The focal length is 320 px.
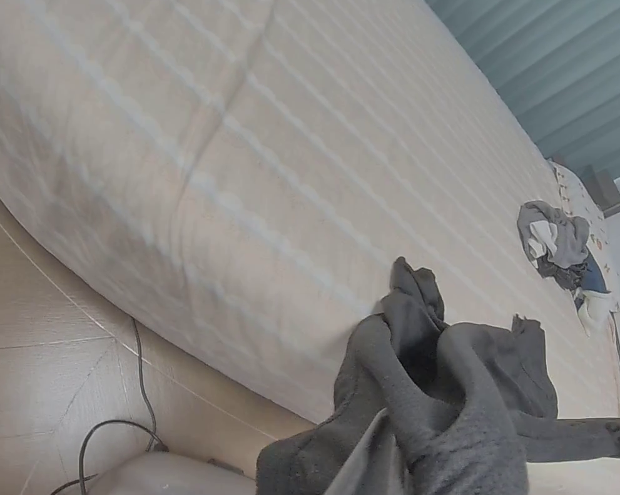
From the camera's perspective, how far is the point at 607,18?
3.001 feet

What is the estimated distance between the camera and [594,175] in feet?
4.648

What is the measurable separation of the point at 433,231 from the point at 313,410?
0.309 m

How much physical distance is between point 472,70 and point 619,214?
1131 millimetres

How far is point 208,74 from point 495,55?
168.1 cm

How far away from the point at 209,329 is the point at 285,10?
0.486 m

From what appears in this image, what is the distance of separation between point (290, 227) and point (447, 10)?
1.712 meters

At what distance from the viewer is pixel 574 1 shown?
964 millimetres

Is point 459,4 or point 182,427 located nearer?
point 182,427

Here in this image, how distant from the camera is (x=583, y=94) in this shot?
1.219 m

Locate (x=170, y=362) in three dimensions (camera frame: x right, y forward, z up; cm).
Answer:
(-26.0, 58.1, -20.3)

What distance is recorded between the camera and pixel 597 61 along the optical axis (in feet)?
3.522

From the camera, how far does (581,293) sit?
749 mm

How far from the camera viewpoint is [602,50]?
102.4cm

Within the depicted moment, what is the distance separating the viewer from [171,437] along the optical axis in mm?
523

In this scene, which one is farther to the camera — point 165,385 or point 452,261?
point 165,385

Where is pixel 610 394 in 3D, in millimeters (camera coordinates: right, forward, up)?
(939, 698, -509)

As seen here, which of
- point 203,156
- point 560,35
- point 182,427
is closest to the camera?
point 203,156

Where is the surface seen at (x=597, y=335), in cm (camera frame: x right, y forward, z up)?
(95.9, 80.3, -32.1)

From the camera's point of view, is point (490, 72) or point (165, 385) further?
point (490, 72)

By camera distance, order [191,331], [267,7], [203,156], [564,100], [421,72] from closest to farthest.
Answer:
[203,156] < [191,331] < [267,7] < [421,72] < [564,100]

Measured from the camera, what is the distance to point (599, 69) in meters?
1.091

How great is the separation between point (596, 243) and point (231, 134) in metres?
1.291
